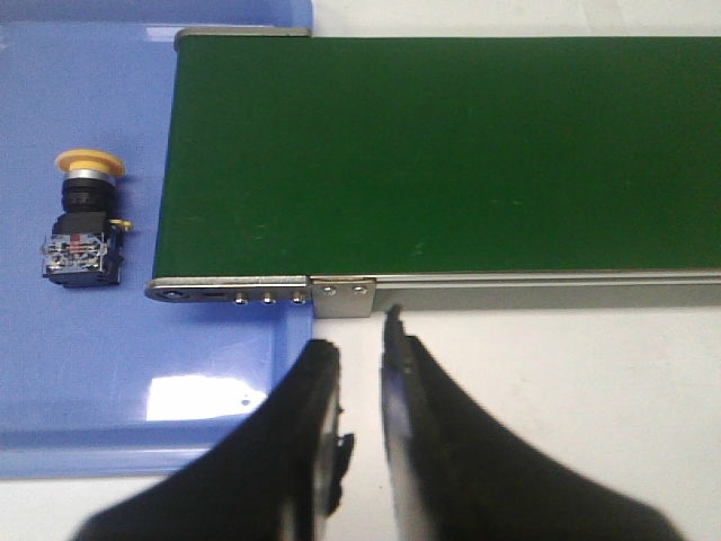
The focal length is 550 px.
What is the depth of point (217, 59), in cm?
32.1
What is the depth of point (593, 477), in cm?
31.5
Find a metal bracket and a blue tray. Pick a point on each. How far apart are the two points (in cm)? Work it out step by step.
Metal bracket: pixel (339, 295), depth ≈ 29.3 cm
Blue tray: pixel (121, 382), depth ≈ 31.4 cm
Difference in the image plane ≈ 13.4 cm
Depth difference = 31.4 − 29.3 = 2.1 cm
Distance = √(difference in the image plane² + depth difference²) = √(13.4² + 2.1²) = 13.6 cm
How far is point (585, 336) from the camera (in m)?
0.345
